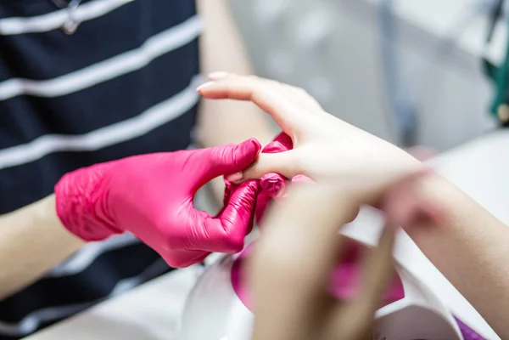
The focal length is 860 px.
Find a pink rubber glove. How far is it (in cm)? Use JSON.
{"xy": [162, 201], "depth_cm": 72.7}
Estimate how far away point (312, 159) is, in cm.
67.7
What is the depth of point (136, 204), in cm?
74.5
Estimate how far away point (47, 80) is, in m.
0.882
